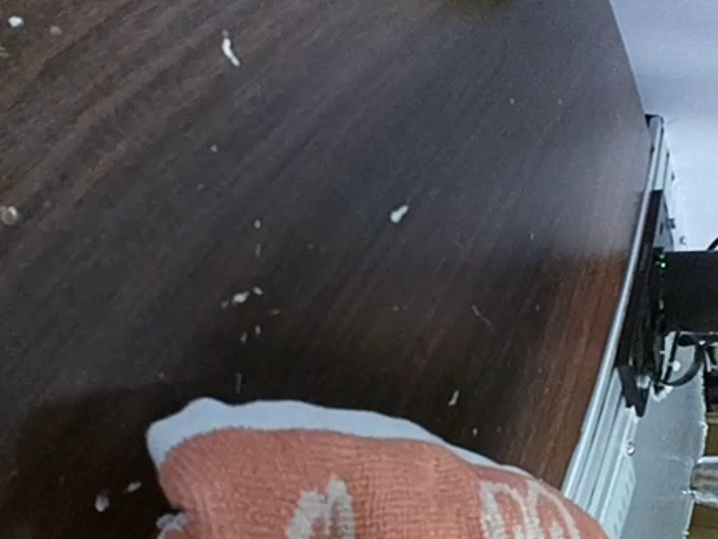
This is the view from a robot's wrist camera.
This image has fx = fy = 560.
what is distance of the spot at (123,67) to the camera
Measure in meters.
Roughly 0.099 m.
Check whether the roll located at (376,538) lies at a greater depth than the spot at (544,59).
no
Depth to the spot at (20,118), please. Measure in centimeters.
Its depth is about 8.3 cm.
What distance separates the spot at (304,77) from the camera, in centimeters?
The camera is 13.7 cm from the spot at (304,77).
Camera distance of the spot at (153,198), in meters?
About 0.104 m.
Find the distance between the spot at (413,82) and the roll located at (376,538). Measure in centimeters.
Roughly 13.5 cm in a straight line.
